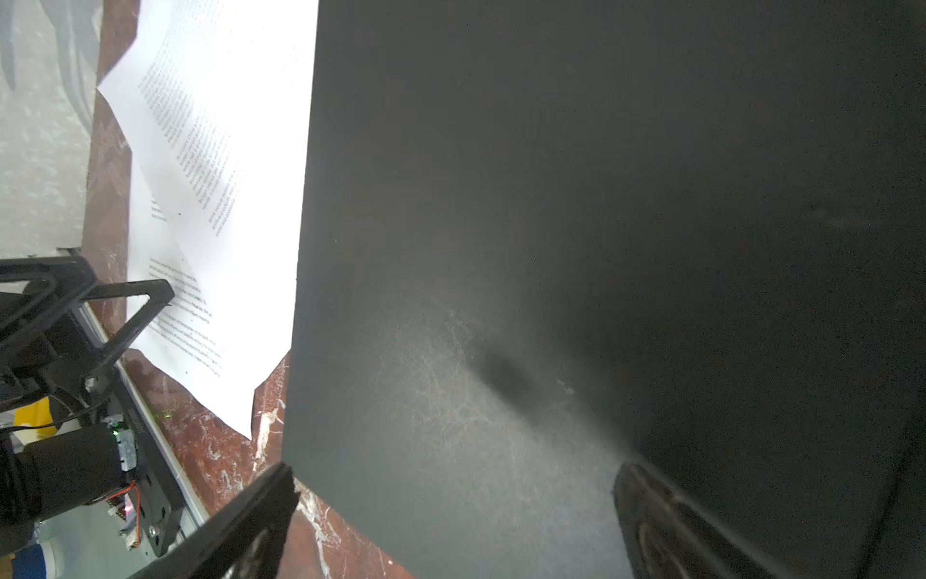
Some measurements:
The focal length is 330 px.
- Does the end effector have to travel left to line up with the black cover at (x=612, y=242)? Return a boolean.
- False
- remaining fingertip advance to the black cover at (x=612, y=242), in centimetres?
- About 4.0 cm.
